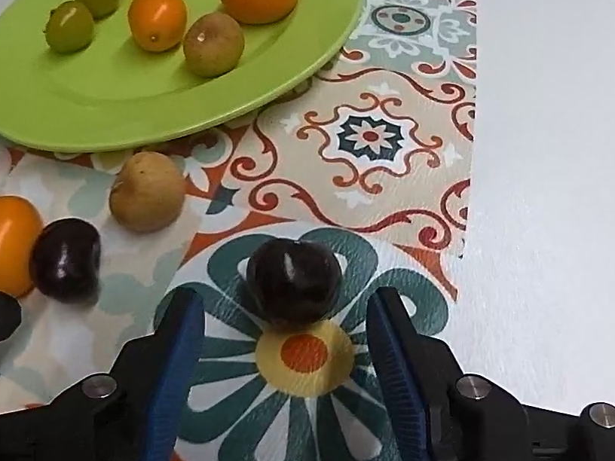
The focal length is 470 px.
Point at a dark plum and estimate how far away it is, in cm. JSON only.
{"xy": [65, 259], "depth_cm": 13.2}
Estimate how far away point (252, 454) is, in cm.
11.4
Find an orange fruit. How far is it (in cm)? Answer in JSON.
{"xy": [2, 242], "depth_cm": 13.6}
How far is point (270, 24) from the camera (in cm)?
22.6
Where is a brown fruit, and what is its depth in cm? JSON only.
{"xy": [147, 191], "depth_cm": 14.8}
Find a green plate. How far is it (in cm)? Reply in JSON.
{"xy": [29, 99], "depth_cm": 19.4}
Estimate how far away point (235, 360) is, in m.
0.132
